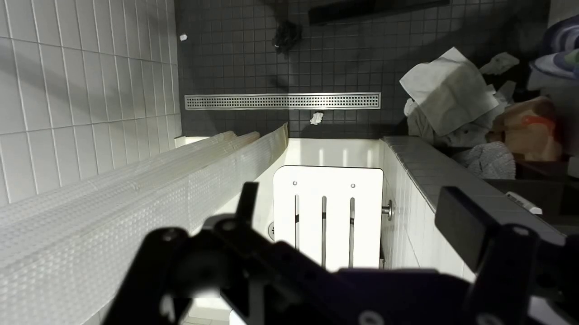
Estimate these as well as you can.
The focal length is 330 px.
Work out how far the spot at pixel (67, 52) is from the camera's viewpoint.
A: 49 cm
B: 103 cm
B
Tell me which of the spot at pixel (27, 49) and the spot at pixel (190, 42) is more distant from the lens.
A: the spot at pixel (190, 42)
B: the spot at pixel (27, 49)
A
The spot at pixel (187, 135) to the spot at pixel (66, 238), how far?
A: 134 cm
B: 47 cm
C: 79 cm
A
is the spot at pixel (187, 78) more distant from the lens than the spot at pixel (66, 238)
A: No
B: Yes
B
Estimate how far the spot at pixel (27, 49) lies from the spot at pixel (190, 42) in the physical scene.
A: 165 cm
B: 79 cm
C: 240 cm
D: 114 cm
B
What depth does the camera see the spot at pixel (187, 135) at?
A: 171 cm
B: 41 cm
C: 84 cm
D: 347 cm
A
What distance separates the spot at pixel (320, 105) from the camera?
A: 227 cm
B: 153 cm
C: 337 cm
B
